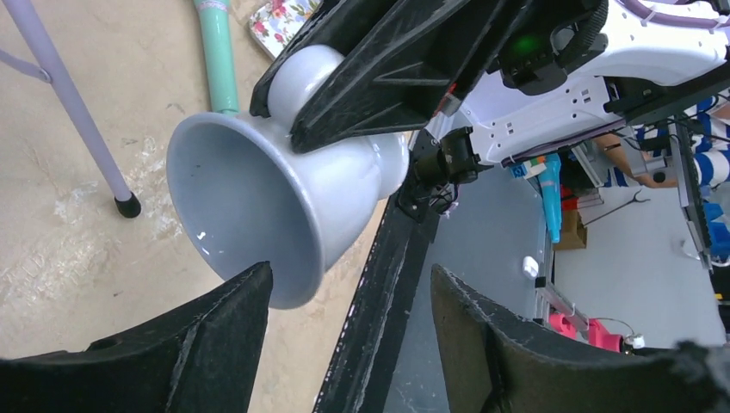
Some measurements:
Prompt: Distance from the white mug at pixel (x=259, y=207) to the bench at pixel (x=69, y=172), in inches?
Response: 12 in

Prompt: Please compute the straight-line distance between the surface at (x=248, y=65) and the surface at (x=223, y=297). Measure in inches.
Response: 19 in

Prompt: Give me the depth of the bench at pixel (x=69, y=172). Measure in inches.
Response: 14 in

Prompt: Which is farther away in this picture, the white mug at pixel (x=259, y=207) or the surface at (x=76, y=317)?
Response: the surface at (x=76, y=317)

